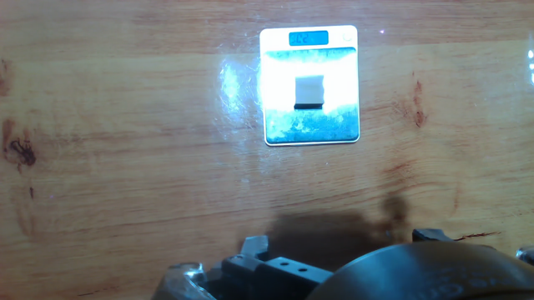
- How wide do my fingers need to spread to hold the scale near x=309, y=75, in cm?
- It's about 10.7 cm across.
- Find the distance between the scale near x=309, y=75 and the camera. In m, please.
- Looks like 0.408 m.
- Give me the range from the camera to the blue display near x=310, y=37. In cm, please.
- Close to 41.2 cm.
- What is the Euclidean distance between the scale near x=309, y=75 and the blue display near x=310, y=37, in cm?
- About 4.2 cm, straight-line.
